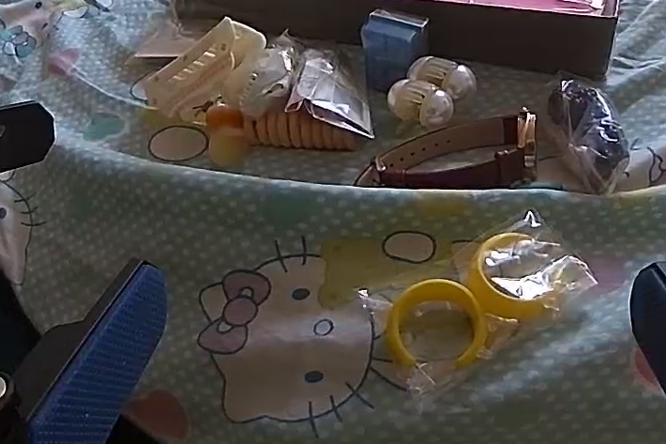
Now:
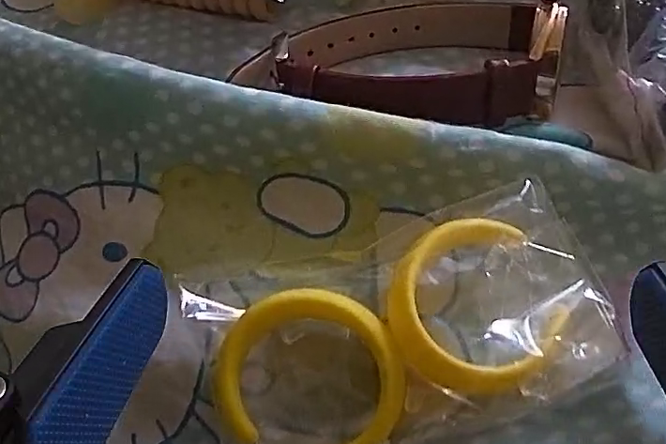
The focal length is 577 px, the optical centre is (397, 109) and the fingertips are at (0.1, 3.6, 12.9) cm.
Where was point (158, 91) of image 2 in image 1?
[318, 197]
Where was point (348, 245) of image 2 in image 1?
[438, 263]
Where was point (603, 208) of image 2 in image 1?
[572, 219]
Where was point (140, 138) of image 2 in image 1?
[305, 227]
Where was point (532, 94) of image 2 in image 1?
[523, 166]
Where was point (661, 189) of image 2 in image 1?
[601, 202]
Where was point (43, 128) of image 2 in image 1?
[231, 232]
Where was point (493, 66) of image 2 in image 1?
[499, 155]
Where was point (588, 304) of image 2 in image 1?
[572, 263]
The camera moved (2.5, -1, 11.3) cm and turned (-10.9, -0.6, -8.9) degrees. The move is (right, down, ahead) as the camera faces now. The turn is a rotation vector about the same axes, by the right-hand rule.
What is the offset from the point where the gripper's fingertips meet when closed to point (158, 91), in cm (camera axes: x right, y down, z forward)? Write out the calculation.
Same point in image 1: (318, 197)
Lens distortion: too large to triangulate
Depth by eye ≈ 13.1 cm
Right of the camera ≈ -5.8 cm
Down from the camera ≈ -0.4 cm
From the fingertips = (right, down, depth) - fingertips = (-5.8, -0.4, 13.1) - (0.1, 3.6, 12.9) = (-5.9, -4.0, 0.2) cm
Is that point where the fingertips would close? no
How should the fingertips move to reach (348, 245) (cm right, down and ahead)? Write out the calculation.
Same point in image 1: (438, 263)
Lens distortion: small
With the camera's turn undone = (438, 263) rotated by (10.9, 0.6, 8.9) degrees = (427, 155)
Shift in y = 155 - 245 = -90 px
Pixels from centre = 155 - 109 = 46 px
Depth = (focal length * move down - pixels from centre * move ahead) / shift = (577 * (-1) - 46 * 11.3) / (-90) = (-577 - 519.8) / (-90) = -1096.8 / (-90) = 12.2 cm
Right of the camera = (x - centre x) * depth / focal length = (348 - 397) * 12.2 / 577 = -1.0 cm
Down from the camera = (y - centre y) * depth / focal length = (245 - 109) * 12.2 / 577 = 2.9 cm
From the fingertips = (right, down, depth) - fingertips = (-1.0, 2.9, 12.2) - (0.1, 3.6, 12.9) = (-1.1, -0.7, -0.7) cm
Is that point where the fingertips would close? yes
